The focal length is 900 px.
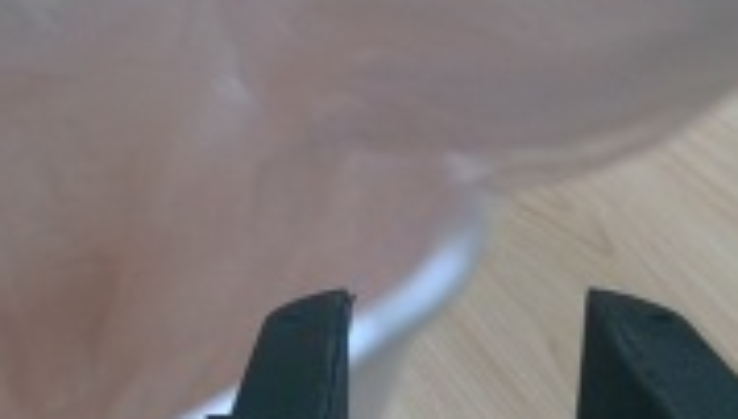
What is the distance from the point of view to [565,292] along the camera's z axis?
1.123ft

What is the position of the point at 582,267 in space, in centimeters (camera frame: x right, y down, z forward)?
(8.4, 2.3, 35.1)

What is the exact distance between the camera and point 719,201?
382mm

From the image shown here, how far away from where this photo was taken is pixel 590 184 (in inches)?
14.97

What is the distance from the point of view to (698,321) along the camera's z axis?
340mm

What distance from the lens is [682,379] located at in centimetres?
8.2

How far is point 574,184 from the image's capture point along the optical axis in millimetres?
380

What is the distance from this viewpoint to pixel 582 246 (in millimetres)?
357

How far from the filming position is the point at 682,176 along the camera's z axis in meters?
0.389

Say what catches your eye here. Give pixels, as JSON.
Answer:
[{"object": "bag", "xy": [346, 39]}]
